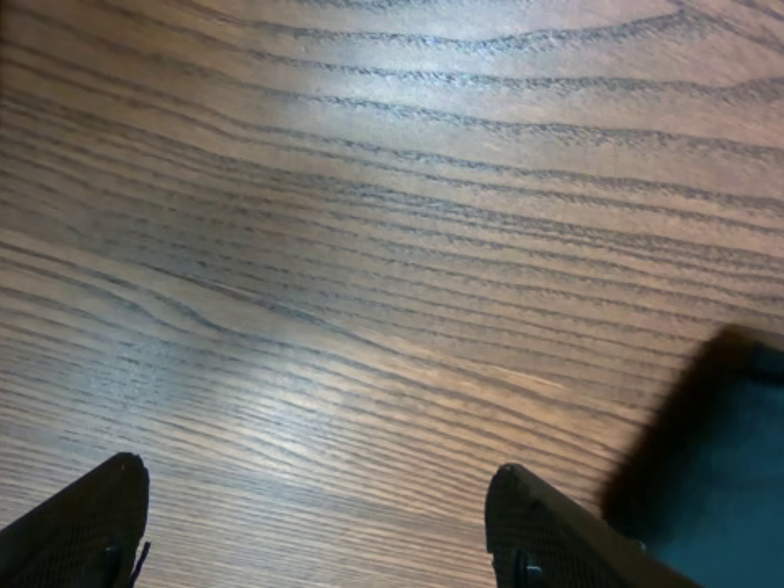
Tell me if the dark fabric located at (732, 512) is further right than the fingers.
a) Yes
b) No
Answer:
a
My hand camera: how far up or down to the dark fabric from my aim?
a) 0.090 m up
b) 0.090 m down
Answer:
b
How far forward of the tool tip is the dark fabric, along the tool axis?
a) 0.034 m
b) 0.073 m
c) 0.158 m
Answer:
b
